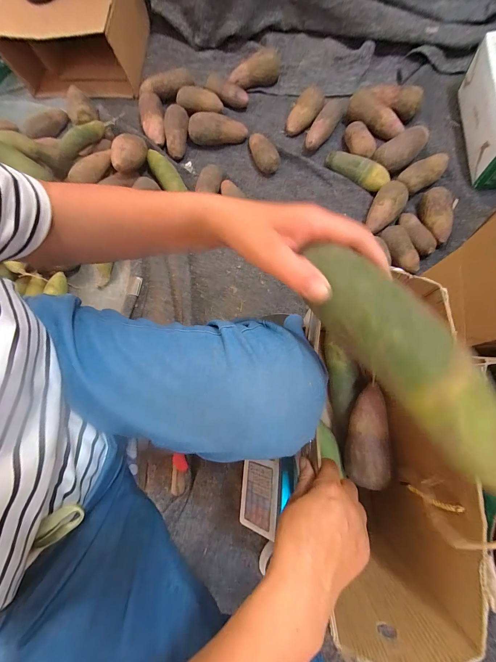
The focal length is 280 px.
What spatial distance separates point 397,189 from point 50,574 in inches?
37.04

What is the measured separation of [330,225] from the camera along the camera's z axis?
0.208m

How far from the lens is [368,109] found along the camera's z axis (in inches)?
30.40

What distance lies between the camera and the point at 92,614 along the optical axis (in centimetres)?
26.0

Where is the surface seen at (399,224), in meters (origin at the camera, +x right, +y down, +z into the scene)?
(0.391, -0.276, 0.723)

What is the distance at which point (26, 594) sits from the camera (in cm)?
27.9

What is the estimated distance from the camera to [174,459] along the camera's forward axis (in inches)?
24.37

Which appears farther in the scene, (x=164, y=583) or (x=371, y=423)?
(x=371, y=423)

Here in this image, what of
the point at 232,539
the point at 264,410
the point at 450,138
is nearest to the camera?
the point at 264,410

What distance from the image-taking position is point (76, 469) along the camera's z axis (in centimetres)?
29.2

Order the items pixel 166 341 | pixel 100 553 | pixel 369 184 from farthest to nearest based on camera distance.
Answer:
1. pixel 369 184
2. pixel 100 553
3. pixel 166 341

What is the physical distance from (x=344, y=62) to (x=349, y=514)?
1.232m

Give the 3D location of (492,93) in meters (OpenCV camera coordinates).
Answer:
(0.593, -0.576, 0.679)

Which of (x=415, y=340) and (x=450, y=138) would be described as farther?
(x=450, y=138)

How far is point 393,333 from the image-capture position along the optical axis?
17.3 centimetres

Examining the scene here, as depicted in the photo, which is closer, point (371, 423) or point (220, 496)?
point (371, 423)

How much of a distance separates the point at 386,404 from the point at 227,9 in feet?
3.584

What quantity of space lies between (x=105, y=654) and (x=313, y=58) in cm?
139.3

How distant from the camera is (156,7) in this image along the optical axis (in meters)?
0.925

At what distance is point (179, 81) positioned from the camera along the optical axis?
84.0 cm

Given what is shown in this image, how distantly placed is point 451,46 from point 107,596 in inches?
59.07

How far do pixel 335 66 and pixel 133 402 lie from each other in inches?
46.43

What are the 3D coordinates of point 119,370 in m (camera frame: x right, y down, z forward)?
(-0.114, 0.035, 0.248)
